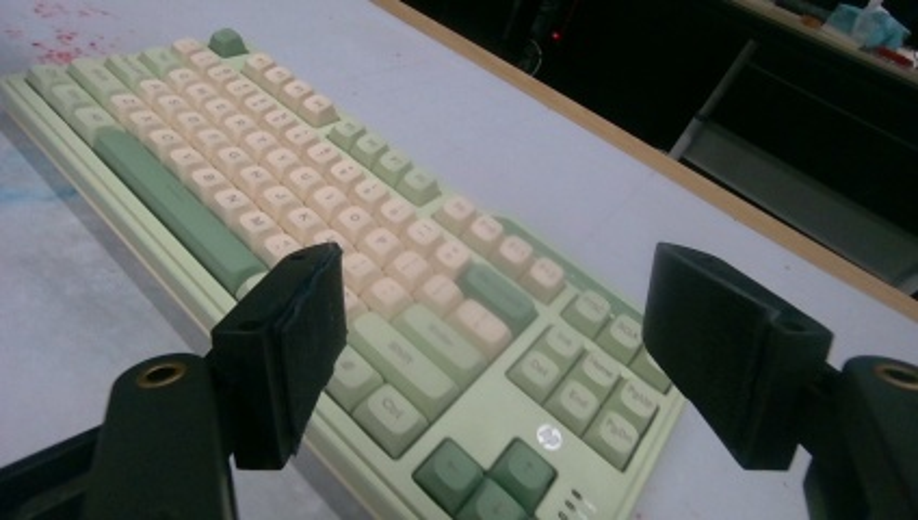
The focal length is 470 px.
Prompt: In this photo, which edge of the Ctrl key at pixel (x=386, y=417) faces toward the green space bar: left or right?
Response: left

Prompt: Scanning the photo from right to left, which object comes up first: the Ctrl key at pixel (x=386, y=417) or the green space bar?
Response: the Ctrl key

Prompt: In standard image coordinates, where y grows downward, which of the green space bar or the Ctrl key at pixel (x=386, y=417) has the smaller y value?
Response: the green space bar

